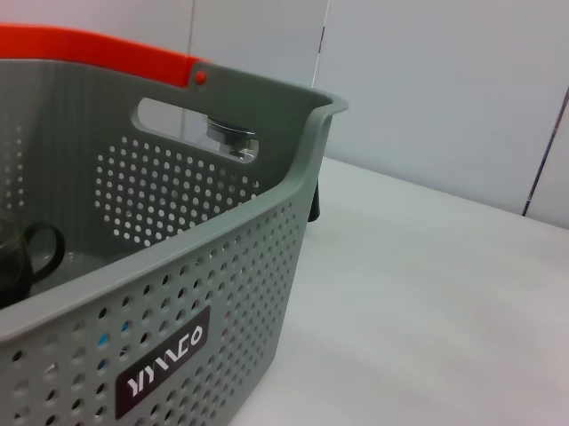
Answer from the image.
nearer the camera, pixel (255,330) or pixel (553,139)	Pixel (255,330).
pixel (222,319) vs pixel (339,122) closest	Pixel (222,319).
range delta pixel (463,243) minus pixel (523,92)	-131 mm.
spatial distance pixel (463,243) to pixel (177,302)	540 mm.
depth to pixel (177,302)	215 mm.
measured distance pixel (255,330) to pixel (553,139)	679 mm.
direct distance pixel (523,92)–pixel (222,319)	717 mm.
